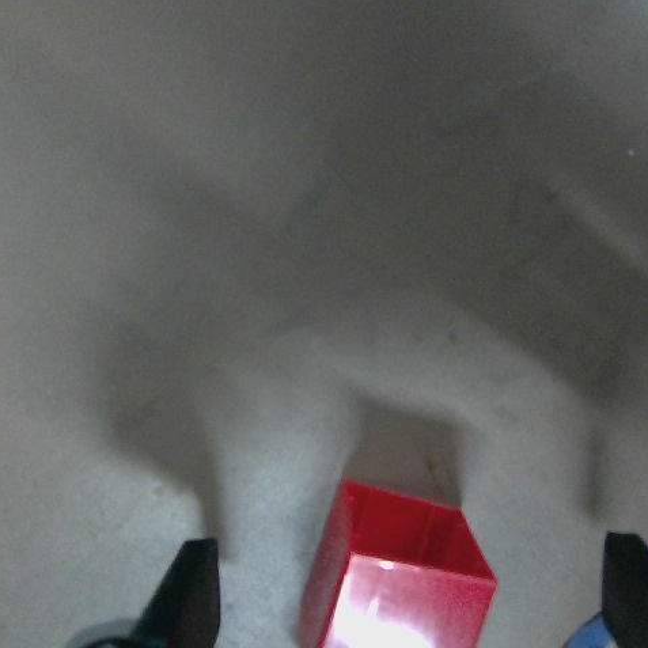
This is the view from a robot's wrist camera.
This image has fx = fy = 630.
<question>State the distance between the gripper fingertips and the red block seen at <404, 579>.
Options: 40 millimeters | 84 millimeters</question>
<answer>40 millimeters</answer>
